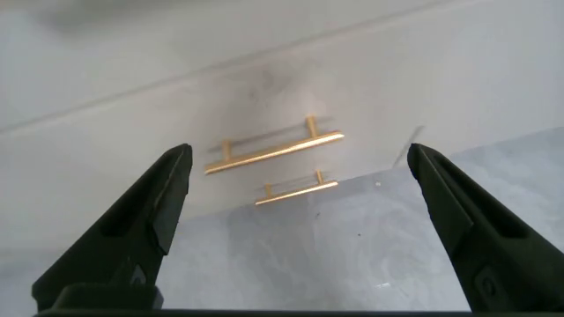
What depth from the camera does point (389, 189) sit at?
721mm

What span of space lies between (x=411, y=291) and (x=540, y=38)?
0.576 metres

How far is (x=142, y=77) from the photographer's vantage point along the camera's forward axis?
0.195 metres

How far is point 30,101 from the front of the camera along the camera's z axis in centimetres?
19.3

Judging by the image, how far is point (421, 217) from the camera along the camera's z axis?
0.689m

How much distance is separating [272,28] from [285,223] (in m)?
0.629

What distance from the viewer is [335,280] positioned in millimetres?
690

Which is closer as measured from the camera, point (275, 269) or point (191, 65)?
point (191, 65)

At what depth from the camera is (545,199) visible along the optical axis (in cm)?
65.5

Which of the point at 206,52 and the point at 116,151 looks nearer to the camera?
the point at 206,52

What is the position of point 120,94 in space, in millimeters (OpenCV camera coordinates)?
(-116, -47, 206)

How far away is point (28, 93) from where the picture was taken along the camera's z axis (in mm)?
186

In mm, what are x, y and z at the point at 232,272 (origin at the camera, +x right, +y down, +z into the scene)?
(-126, 298, 753)

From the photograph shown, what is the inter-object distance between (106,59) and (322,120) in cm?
20.0

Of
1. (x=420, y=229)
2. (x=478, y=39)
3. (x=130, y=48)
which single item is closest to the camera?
(x=130, y=48)

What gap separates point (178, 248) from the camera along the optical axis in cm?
80.8

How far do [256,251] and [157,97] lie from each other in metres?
0.613

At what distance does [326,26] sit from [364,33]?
0.105 ft

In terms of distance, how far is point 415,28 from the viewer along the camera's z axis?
209 millimetres

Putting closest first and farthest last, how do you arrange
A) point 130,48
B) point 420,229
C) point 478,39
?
point 130,48 < point 478,39 < point 420,229

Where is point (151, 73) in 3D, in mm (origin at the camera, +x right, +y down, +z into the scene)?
(-88, -59, 194)

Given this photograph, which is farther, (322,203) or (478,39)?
(322,203)

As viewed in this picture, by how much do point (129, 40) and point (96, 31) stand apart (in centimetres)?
1.7
